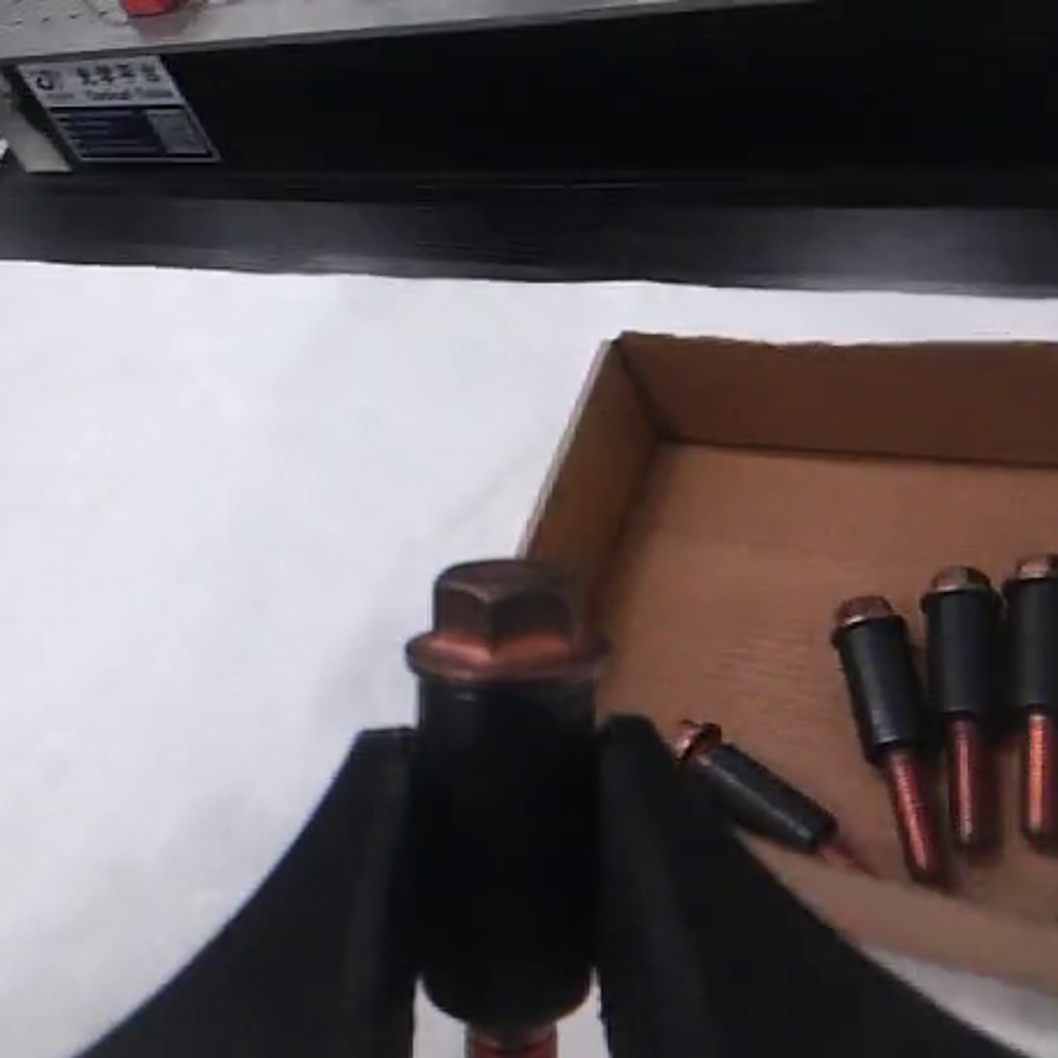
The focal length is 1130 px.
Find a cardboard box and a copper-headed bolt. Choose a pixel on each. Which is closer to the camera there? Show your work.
Cardboard box: pixel (738, 486), depth ≈ 36.8 cm
Copper-headed bolt: pixel (885, 685), depth ≈ 30.0 cm
Compare the depths: 30.0 < 36.8
Closer to the camera: copper-headed bolt
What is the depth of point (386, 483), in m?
0.420
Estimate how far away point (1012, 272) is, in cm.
39.8
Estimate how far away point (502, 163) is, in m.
0.565
